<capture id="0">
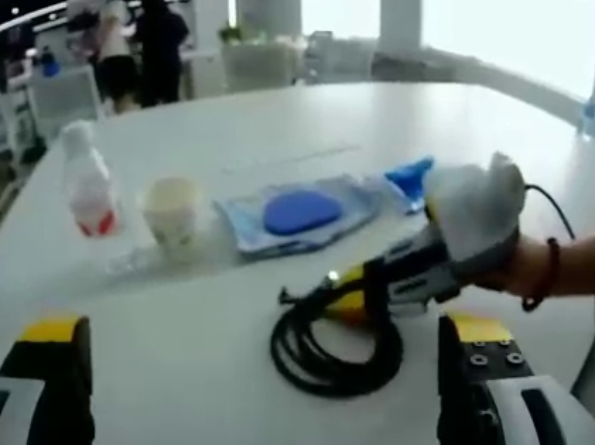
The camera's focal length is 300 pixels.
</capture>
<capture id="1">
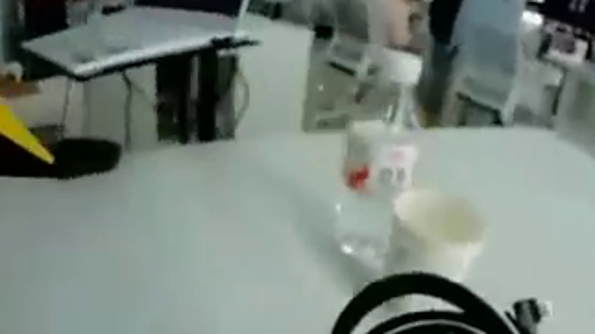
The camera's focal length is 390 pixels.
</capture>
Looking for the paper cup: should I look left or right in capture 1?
right
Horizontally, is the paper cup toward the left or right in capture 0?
left
